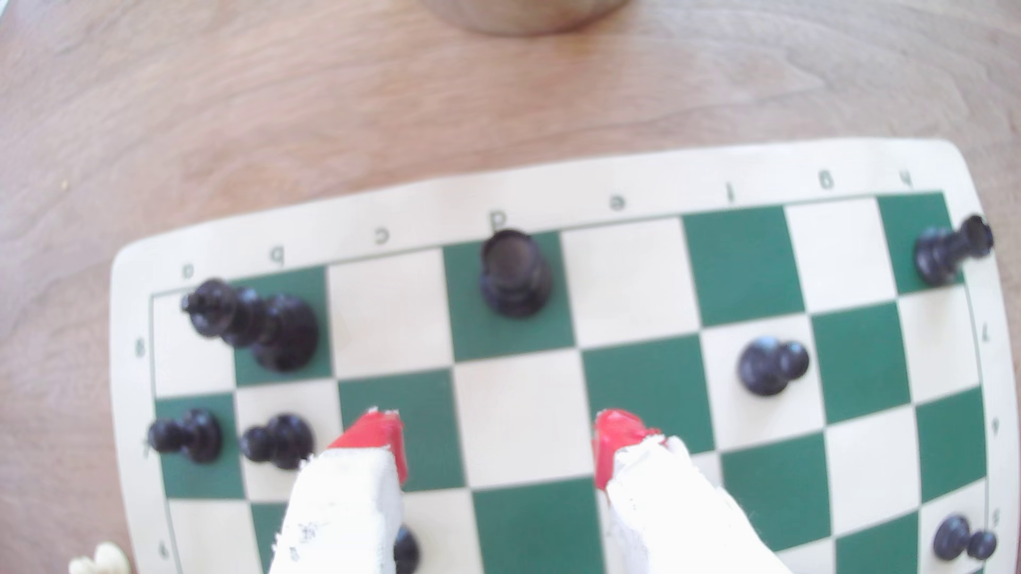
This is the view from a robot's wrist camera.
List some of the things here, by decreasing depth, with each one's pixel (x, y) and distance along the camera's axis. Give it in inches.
- green white chessboard: [766, 309], 7.8 in
- black chess pawn: [939, 254], 7.3 in
- black chess pawn: [281, 331], 7.3 in
- black chess pawn: [197, 435], 7.3 in
- black chess pawn: [286, 440], 7.2 in
- black chess pawn: [766, 366], 7.2 in
- black chess pawn: [516, 279], 6.7 in
- black chess pawn: [954, 537], 6.7 in

